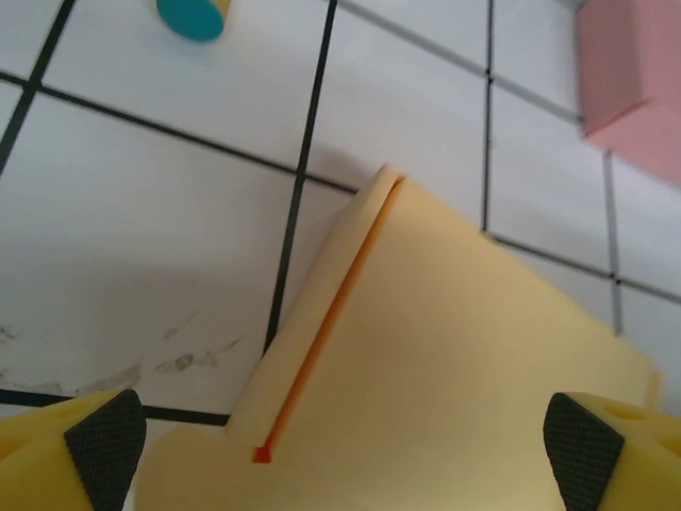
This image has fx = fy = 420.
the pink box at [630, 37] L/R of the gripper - right
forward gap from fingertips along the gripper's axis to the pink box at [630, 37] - 21.3 cm
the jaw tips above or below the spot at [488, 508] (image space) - above
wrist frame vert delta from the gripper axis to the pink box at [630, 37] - 7.9 cm up
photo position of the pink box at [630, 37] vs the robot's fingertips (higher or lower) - higher
